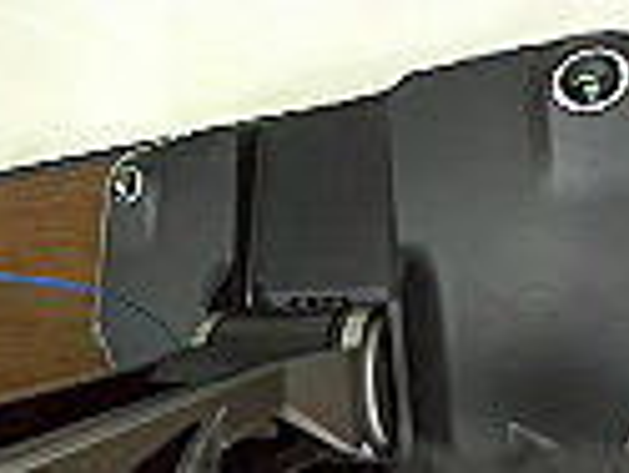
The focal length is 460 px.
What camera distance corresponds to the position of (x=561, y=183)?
15.70 inches

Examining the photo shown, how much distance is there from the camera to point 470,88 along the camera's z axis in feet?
1.44

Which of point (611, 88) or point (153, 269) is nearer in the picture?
point (611, 88)

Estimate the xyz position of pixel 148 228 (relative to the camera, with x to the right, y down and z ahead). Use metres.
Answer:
(-0.219, -0.010, 0.591)

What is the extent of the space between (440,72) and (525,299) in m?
0.23

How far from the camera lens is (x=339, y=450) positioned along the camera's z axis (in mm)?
336

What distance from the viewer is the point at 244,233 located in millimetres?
540

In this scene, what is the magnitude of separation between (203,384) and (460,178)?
302 mm

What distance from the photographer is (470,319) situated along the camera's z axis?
0.41m

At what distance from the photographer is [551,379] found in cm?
37.8

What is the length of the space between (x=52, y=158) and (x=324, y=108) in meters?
0.80

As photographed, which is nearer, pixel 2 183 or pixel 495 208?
pixel 495 208

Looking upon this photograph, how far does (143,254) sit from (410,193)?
354 millimetres

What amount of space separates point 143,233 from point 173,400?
41.4 cm

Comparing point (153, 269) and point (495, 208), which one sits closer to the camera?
point (495, 208)

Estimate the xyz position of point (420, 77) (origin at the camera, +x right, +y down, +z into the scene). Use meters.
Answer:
(0.106, -0.160, 0.462)

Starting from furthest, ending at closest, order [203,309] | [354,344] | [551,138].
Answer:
[203,309], [551,138], [354,344]

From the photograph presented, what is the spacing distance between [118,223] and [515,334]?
0.51m

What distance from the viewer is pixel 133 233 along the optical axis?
601mm

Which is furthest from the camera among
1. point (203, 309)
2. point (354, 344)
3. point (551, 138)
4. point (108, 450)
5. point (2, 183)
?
point (2, 183)

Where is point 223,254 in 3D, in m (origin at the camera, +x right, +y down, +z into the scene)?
(-0.106, 0.021, 0.528)

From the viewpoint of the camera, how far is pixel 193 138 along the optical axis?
0.58m

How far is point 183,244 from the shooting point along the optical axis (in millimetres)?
560
